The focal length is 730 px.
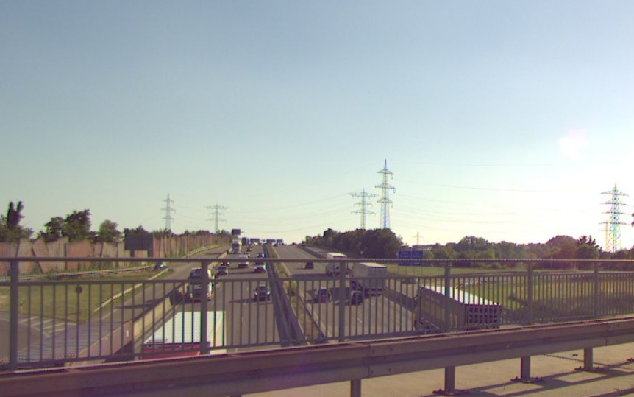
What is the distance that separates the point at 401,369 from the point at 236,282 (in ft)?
12.4

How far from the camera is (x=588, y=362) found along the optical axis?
9406 mm

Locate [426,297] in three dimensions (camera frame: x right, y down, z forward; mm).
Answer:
(1913, 1599, 12118)

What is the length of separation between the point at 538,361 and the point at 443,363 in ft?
10.3

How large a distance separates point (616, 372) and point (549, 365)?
858mm

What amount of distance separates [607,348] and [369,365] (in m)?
5.99

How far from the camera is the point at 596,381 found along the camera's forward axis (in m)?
8.24

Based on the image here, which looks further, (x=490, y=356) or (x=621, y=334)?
(x=621, y=334)

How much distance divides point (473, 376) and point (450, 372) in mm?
333

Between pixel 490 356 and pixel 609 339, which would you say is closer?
pixel 490 356

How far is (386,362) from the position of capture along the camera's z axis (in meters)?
6.74

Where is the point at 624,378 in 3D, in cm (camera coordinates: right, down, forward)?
(375, 209, 840)

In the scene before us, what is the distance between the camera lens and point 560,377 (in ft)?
27.7

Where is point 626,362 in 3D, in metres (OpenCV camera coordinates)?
(4.33, 2.17, 9.68)

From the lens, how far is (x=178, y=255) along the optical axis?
31.1 feet

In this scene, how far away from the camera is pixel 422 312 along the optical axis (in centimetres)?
1213

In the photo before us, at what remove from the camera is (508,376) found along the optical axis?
340 inches

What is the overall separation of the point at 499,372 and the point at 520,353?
108 centimetres

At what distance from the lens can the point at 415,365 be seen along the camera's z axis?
6.92 m

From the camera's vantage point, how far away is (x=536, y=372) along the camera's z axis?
8886 millimetres
